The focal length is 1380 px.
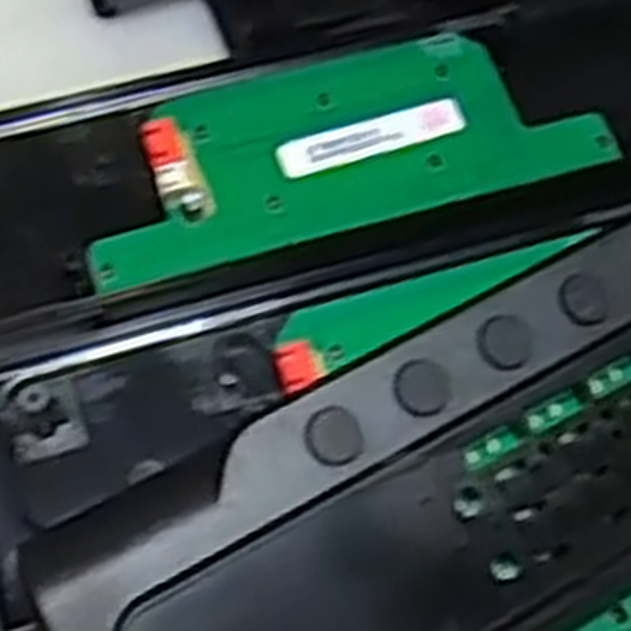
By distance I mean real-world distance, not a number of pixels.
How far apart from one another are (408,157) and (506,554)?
11.0 cm

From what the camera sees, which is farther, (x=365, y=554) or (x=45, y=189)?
(x=45, y=189)

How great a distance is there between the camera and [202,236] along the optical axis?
345mm

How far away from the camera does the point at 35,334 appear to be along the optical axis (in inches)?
13.17

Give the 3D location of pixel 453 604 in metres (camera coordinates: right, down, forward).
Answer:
(0.028, 0.059, 0.293)

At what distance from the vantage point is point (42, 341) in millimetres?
335

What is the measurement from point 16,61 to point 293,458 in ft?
0.502

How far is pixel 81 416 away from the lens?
330 millimetres

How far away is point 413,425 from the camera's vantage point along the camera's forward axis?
29.6cm

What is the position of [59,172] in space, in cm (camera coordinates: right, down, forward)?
(-6.8, -3.8, 36.2)

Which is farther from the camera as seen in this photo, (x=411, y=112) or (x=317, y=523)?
(x=411, y=112)

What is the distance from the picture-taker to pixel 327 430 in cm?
29.3

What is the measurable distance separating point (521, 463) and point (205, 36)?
0.504 ft

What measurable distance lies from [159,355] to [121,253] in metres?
0.027

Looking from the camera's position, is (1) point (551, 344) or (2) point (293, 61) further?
(2) point (293, 61)

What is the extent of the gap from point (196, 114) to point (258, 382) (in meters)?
0.074

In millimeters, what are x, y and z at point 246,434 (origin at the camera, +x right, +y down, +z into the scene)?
(-14, 24, 292)

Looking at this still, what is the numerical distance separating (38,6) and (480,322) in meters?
0.165

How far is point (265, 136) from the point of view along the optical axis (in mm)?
358

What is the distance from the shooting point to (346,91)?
365 mm

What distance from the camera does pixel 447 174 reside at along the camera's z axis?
356 mm
